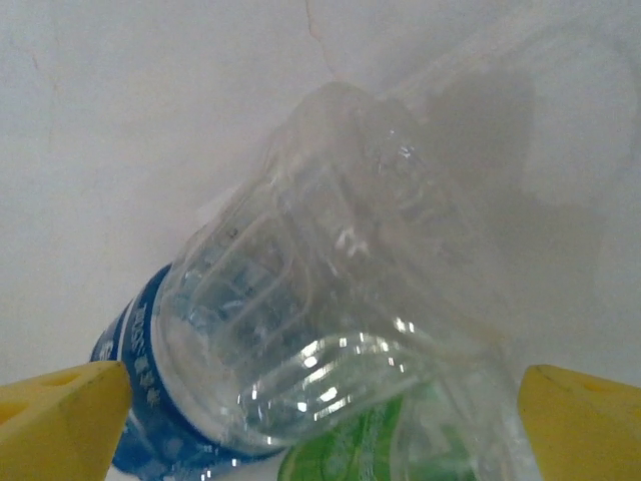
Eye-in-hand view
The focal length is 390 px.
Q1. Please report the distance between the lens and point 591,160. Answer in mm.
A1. 103 mm, roughly.

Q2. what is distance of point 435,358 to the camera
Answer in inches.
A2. Its depth is about 5.0 in.

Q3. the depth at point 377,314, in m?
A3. Approximately 0.123 m.

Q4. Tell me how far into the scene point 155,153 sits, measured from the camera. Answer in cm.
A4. 14.9 cm, roughly.

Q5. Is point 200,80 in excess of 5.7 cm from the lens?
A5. Yep

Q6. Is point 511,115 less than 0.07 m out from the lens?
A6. Nope

